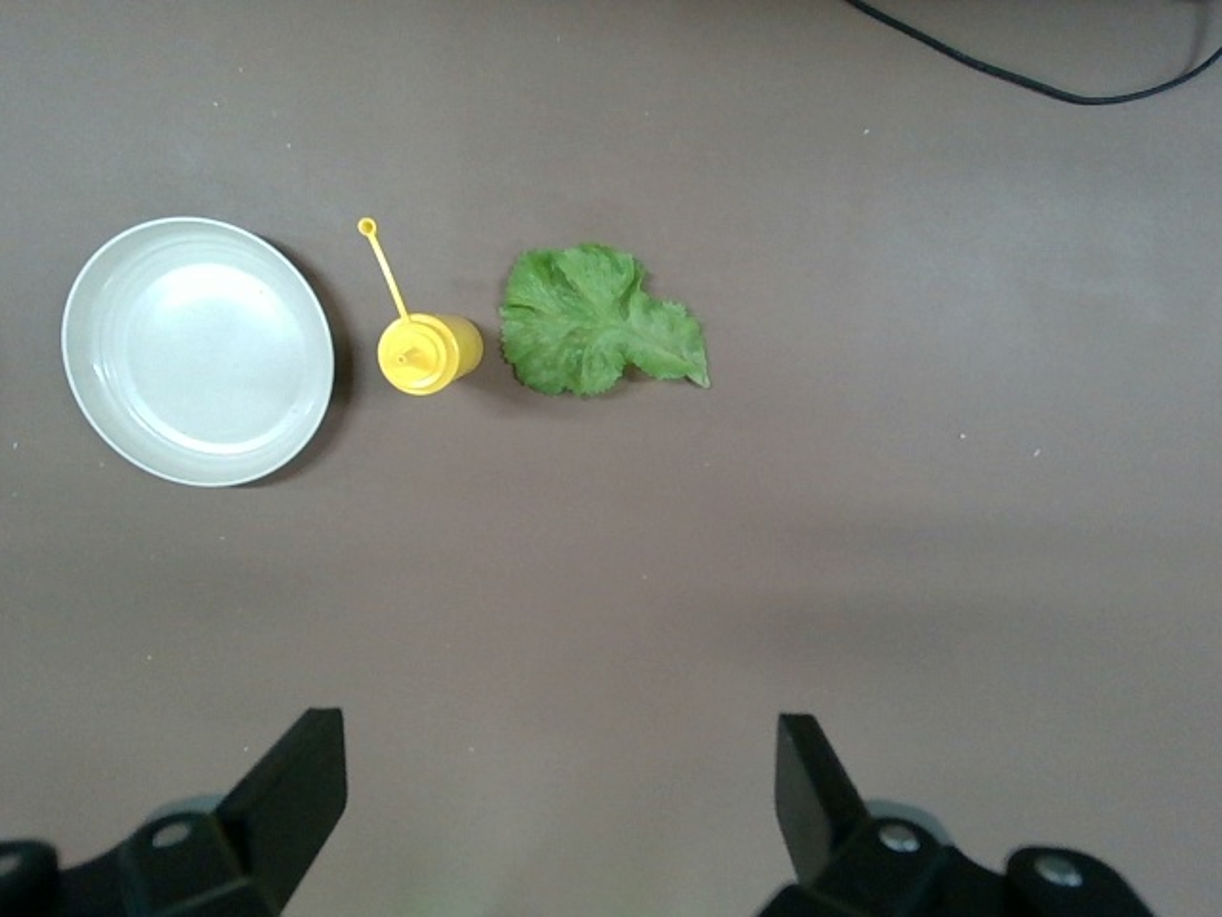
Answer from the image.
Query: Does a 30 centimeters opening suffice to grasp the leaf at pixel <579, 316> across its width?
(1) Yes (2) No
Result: 1
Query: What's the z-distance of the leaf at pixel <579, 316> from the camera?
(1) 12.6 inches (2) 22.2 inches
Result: 2
